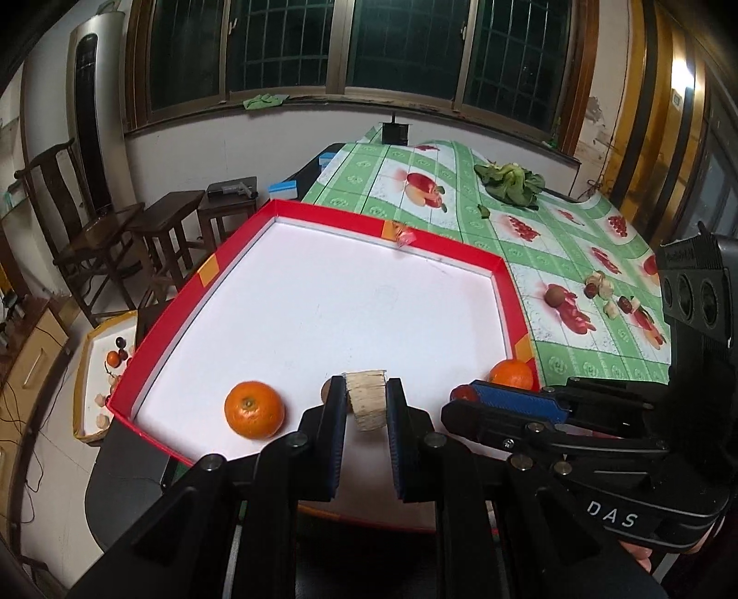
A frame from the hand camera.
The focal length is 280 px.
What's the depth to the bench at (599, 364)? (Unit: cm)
21.5
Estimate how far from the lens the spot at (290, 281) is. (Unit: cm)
23.2
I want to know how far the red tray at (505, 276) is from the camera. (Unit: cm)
25.8
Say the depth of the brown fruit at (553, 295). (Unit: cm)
26.4
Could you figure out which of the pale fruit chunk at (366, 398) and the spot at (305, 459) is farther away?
pale fruit chunk at (366, 398)
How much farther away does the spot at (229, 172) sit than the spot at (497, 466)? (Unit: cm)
122.7
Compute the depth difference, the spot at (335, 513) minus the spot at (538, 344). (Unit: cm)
-11.0
